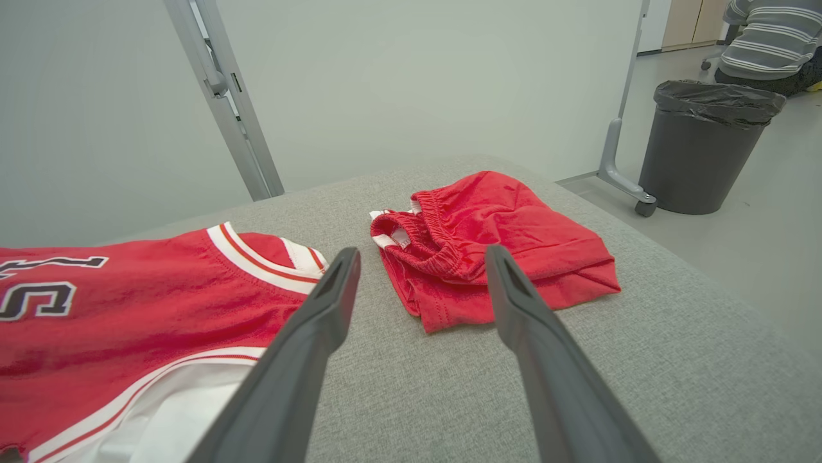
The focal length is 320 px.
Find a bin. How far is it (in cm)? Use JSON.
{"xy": [706, 148], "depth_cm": 80.7}
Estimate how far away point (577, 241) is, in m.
0.243
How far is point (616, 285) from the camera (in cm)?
23.2
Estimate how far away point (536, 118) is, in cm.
85.6
